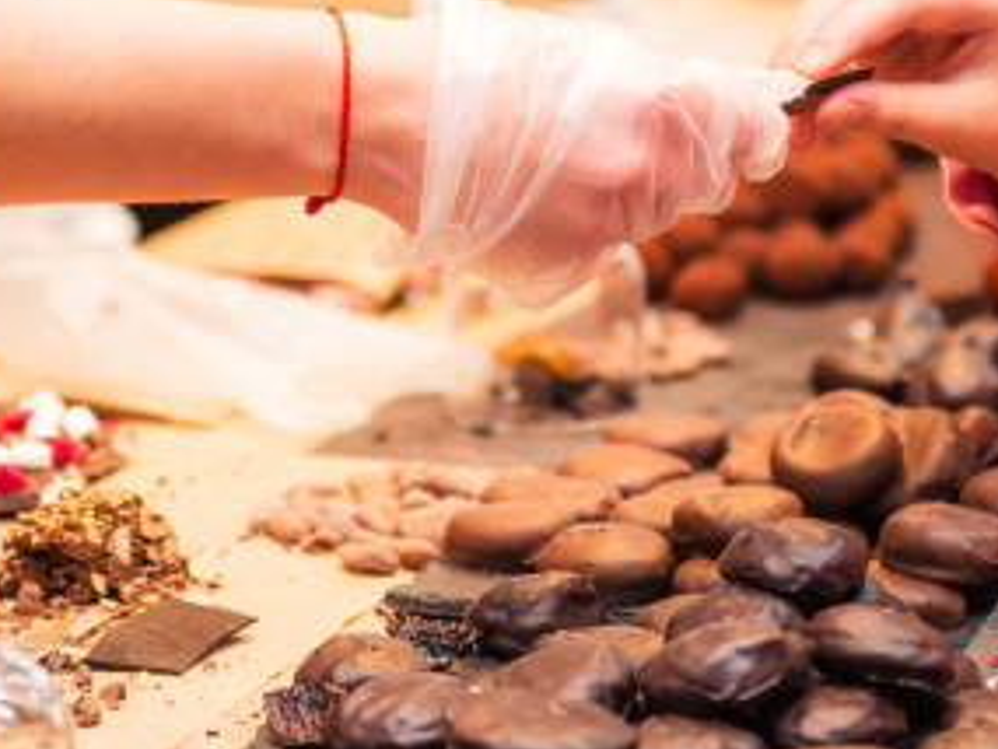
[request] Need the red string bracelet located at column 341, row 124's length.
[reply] It comes to about 58 millimetres.
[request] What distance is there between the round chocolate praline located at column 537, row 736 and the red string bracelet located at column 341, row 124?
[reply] Roughly 196 millimetres in a straight line.
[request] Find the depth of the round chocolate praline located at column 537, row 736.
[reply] Roughly 981 millimetres from the viewpoint.
